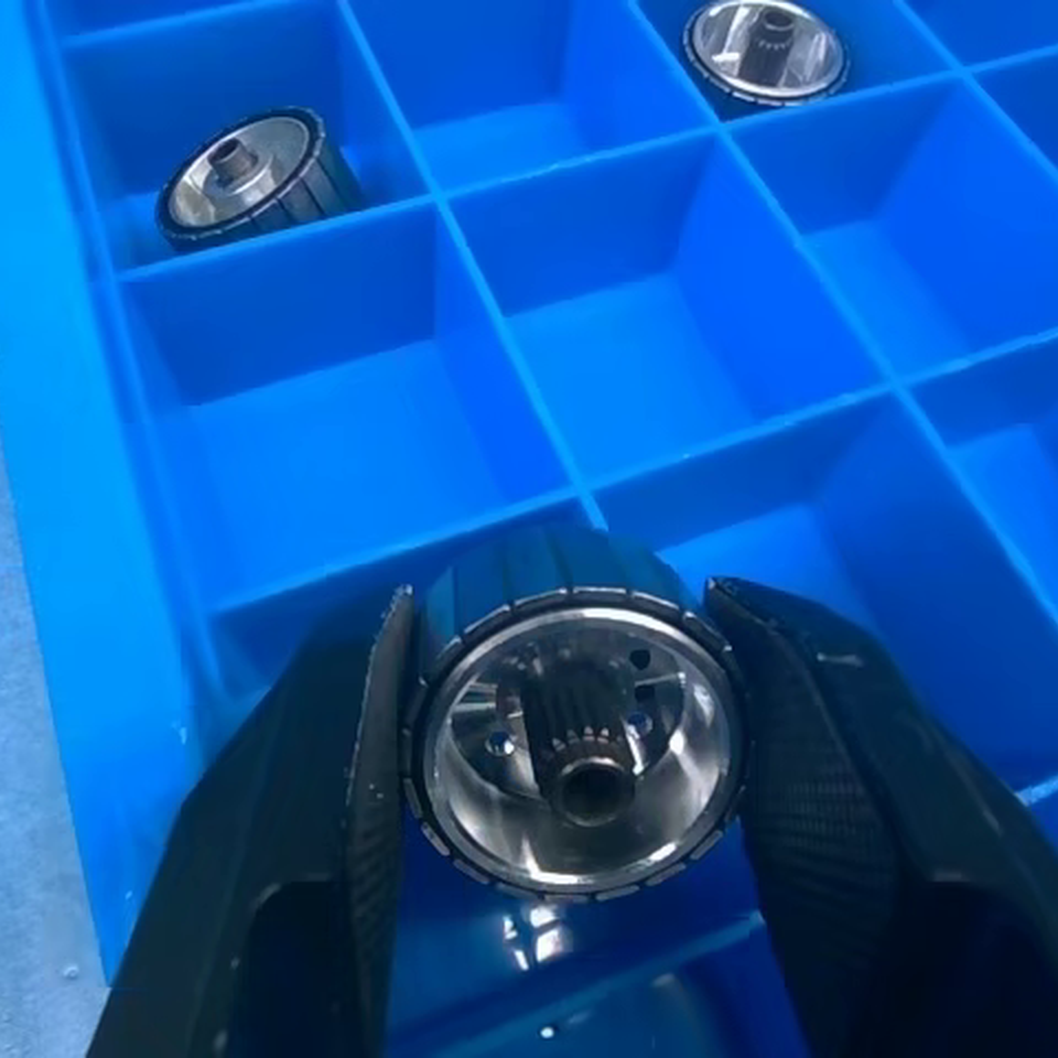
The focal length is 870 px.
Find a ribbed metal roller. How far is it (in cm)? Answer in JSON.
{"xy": [571, 743], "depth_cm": 7.8}
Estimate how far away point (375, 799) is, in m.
0.070
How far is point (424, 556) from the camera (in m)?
0.110
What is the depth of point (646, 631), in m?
0.081
